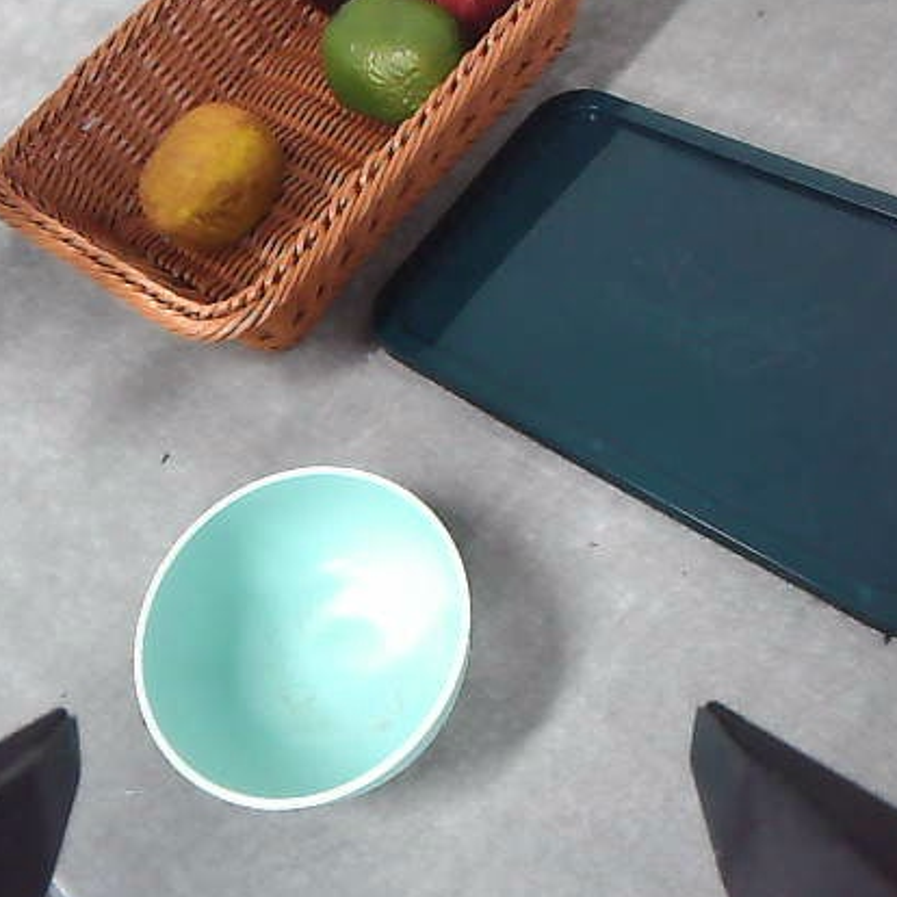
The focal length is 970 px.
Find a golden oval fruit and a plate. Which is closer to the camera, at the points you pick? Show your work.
Golden oval fruit: pixel (211, 176), depth ≈ 44.6 cm
Plate: pixel (737, 334), depth ≈ 39.2 cm
Depths: 39.2 < 44.6
Closer: plate
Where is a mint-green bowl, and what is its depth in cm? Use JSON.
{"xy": [304, 631], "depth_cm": 38.8}
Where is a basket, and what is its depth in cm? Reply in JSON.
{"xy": [261, 313], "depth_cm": 39.0}
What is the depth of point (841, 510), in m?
0.350
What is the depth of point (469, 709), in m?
0.360
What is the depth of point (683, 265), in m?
0.414
